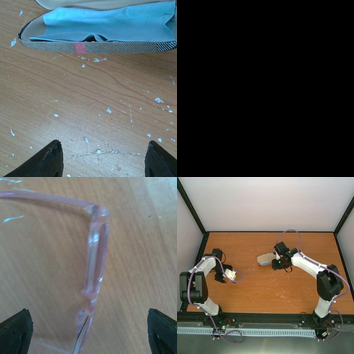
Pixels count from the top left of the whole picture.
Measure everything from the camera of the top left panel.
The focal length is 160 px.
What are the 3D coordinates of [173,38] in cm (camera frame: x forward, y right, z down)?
(12.3, 6.7, -4.0)

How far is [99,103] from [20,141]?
0.126m

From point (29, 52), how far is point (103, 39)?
0.375 ft

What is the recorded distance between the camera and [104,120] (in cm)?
18.8

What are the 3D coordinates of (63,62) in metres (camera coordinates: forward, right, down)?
(0.199, -0.029, -0.031)

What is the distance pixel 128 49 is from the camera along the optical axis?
130mm

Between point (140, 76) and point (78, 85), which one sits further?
point (78, 85)

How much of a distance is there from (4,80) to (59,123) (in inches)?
3.84

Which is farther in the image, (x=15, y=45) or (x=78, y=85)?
(x=15, y=45)

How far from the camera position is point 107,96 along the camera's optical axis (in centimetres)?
18.5

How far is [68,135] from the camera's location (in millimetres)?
204

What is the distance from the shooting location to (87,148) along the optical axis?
197 mm

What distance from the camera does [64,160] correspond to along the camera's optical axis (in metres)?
0.208

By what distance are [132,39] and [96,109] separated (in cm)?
8.9

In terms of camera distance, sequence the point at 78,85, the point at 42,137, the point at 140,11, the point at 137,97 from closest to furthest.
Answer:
the point at 140,11, the point at 137,97, the point at 78,85, the point at 42,137

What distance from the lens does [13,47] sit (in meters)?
0.219

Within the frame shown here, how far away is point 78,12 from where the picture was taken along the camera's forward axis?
170 mm
